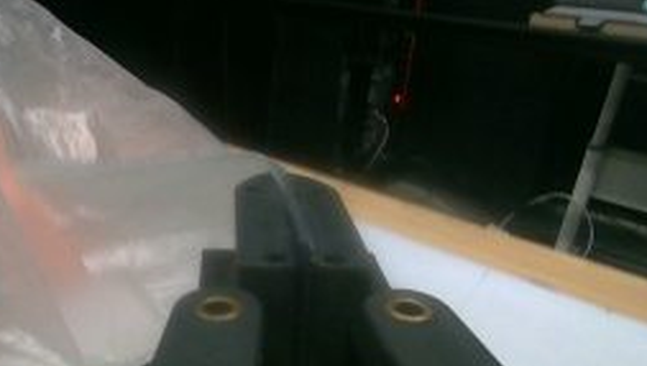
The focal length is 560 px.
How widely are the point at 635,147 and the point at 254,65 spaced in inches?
41.35

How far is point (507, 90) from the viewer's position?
178.4 cm

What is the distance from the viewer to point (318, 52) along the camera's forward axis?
1808 mm

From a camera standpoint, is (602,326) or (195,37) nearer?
(602,326)

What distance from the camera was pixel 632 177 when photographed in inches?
61.89

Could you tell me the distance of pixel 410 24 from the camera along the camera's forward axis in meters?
1.073

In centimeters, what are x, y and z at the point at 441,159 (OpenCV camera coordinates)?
(39.3, -7.7, 200.0)

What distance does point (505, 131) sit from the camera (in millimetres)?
1813

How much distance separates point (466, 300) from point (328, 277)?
32.9cm

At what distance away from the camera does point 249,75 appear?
1722 millimetres

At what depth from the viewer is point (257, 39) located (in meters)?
1.696

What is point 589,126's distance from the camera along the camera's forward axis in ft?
5.335

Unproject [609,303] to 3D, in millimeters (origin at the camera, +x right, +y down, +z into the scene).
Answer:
(204, 88, 434)

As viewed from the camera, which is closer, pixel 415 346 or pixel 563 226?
pixel 415 346

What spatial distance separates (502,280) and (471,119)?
1529 mm

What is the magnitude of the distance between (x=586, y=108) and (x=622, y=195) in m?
0.248

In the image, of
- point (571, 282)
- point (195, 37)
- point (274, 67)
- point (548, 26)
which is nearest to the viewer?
point (571, 282)

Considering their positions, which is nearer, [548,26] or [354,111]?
[548,26]

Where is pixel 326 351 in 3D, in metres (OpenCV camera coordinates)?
(0.000, 0.024, 0.081)

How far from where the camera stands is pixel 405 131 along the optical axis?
81.87 inches

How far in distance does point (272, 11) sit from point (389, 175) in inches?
38.43

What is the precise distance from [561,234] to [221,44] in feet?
3.637

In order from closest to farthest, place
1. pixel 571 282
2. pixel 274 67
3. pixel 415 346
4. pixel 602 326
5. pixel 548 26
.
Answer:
1. pixel 415 346
2. pixel 602 326
3. pixel 571 282
4. pixel 548 26
5. pixel 274 67
